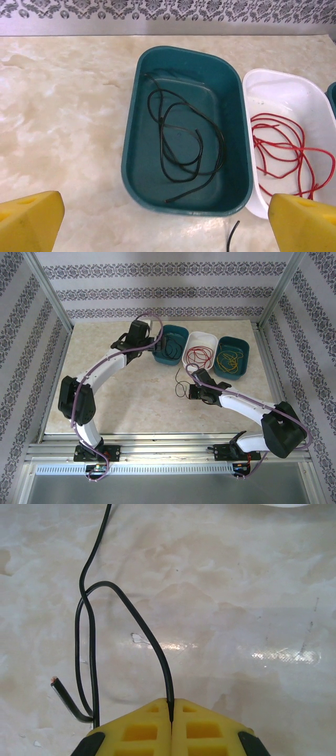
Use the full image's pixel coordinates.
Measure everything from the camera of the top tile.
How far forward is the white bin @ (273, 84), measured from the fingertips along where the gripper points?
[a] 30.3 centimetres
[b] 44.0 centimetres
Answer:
[a] 30.3 centimetres
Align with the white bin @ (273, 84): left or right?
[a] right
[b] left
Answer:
[a] right
